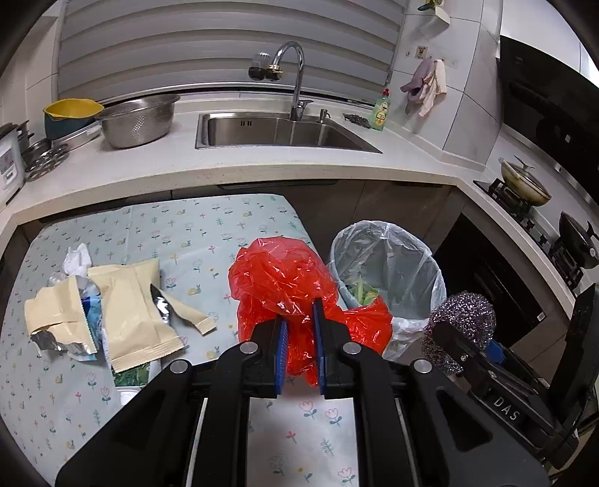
* **range to the spot at pixel (289, 122):** 85 centimeters
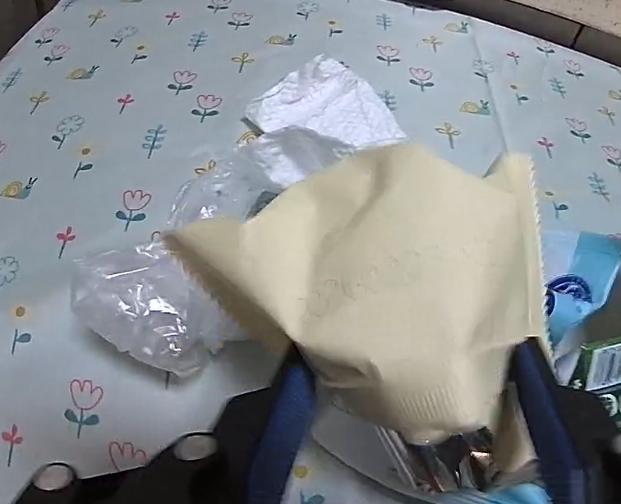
* **range to the spot at pixel (130, 107):** 27 centimeters
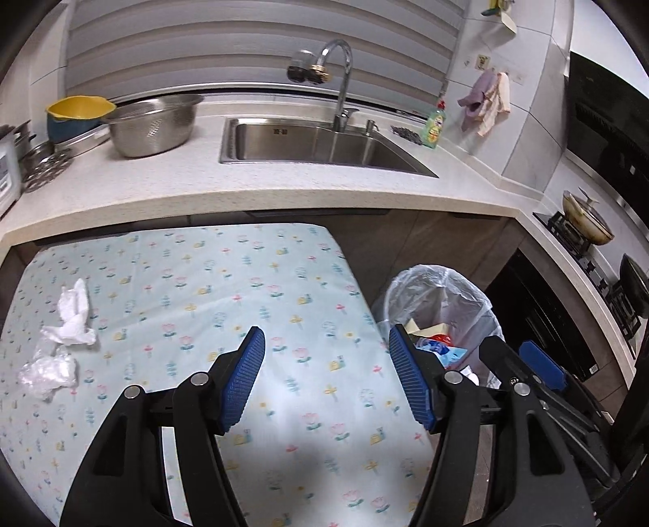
* **range to the spot at pixel (487, 377):** 30 centimeters
